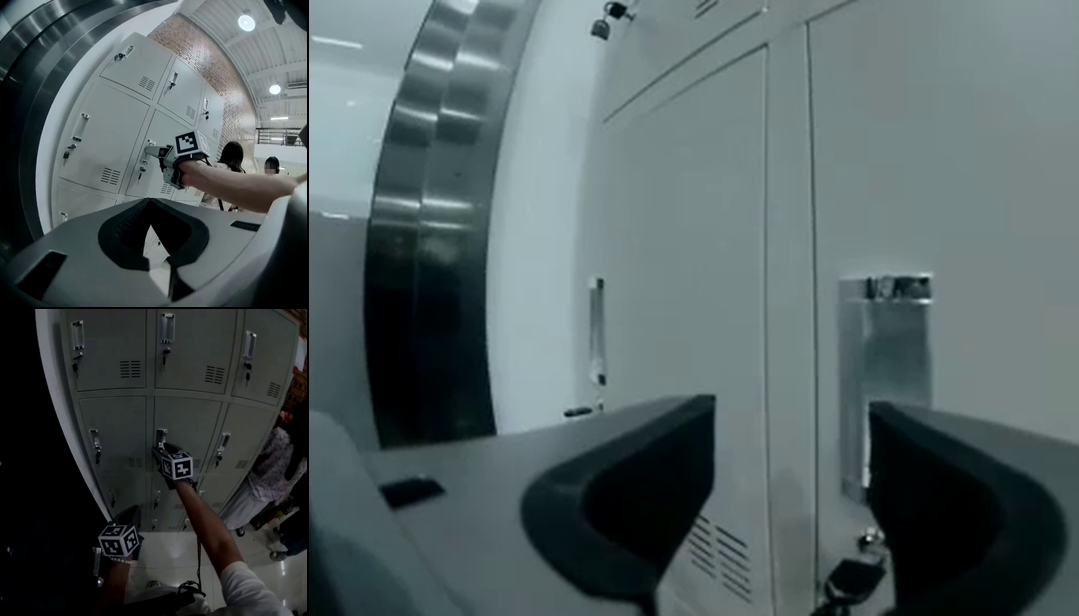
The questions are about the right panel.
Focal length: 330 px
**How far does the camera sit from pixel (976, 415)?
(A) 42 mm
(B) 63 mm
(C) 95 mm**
C

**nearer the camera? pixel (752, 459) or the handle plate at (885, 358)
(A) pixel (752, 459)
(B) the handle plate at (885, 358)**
B

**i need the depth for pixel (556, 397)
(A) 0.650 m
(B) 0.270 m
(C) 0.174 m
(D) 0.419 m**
D

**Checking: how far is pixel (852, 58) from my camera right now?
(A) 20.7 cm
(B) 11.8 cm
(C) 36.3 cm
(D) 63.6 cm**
B

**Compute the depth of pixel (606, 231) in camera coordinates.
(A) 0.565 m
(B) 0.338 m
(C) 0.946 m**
B

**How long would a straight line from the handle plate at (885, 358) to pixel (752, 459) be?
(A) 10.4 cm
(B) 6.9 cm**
A

